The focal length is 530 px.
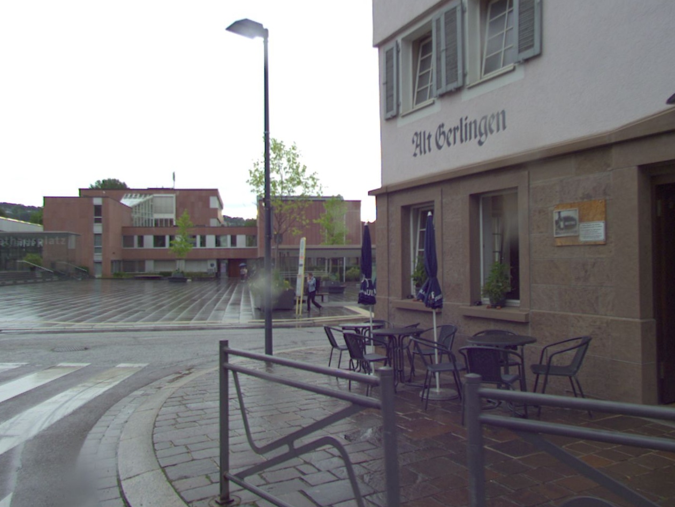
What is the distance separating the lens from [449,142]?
7585mm

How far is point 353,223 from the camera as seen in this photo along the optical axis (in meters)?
65.0

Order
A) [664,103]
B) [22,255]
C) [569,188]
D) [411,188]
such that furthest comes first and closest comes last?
[22,255] > [411,188] > [569,188] > [664,103]

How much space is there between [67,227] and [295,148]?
4862 cm

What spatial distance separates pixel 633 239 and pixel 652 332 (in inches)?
34.2

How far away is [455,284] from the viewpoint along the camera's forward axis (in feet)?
24.3

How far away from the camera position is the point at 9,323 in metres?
17.1

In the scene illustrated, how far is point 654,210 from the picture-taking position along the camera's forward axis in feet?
17.3

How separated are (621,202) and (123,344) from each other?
1154 centimetres

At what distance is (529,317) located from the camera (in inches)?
246

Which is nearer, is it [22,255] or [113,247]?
[22,255]

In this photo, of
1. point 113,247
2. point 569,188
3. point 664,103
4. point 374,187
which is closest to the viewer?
point 664,103

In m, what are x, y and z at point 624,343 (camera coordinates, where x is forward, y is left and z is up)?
(5.29, -2.77, -0.85)

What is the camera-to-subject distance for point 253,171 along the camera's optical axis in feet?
74.7

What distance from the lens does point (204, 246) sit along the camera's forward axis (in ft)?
249

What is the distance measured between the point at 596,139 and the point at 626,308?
167 cm

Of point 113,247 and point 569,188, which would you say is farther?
point 113,247

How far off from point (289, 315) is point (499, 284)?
16.9 metres

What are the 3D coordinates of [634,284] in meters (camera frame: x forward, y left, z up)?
(5.25, -2.84, -0.29)

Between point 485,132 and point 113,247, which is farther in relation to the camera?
point 113,247

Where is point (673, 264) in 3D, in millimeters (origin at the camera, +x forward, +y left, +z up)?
(5333, -3253, -104)

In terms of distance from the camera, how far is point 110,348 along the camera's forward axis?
39.6 ft

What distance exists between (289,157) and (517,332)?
17948mm
